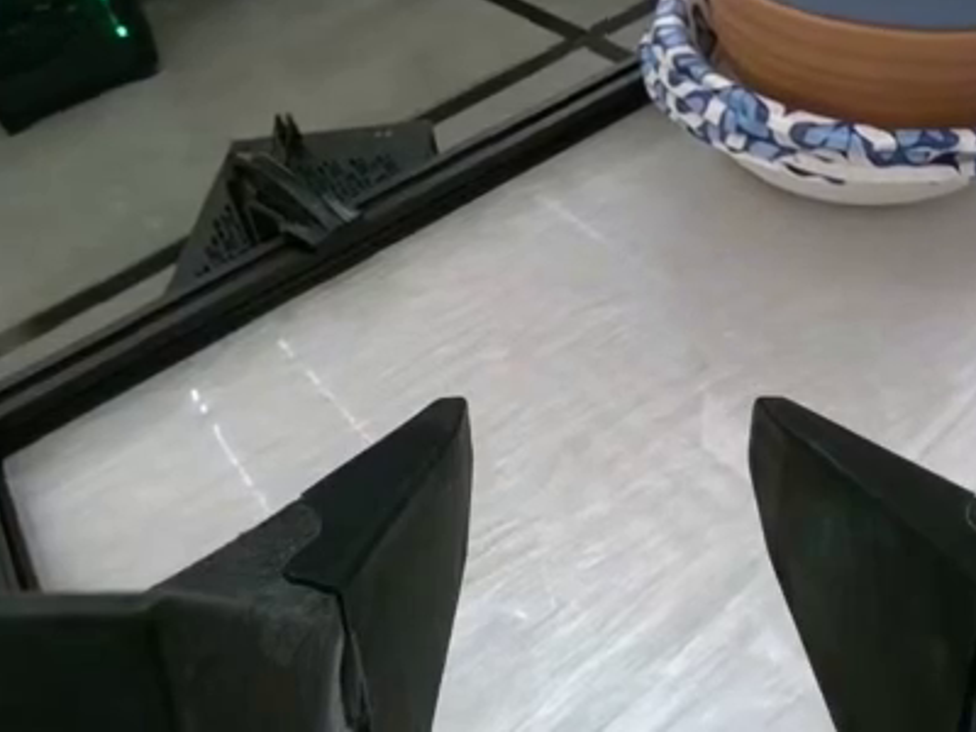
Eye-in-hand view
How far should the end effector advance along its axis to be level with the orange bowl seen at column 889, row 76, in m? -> around 0.175 meters
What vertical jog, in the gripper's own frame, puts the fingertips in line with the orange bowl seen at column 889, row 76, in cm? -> 3.4 centimeters up
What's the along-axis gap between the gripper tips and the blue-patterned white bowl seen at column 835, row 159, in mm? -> around 172 millimeters
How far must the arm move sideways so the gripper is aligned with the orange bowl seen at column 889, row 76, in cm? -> 10.7 centimeters to the right
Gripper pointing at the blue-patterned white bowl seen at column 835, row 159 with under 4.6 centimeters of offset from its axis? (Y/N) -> N
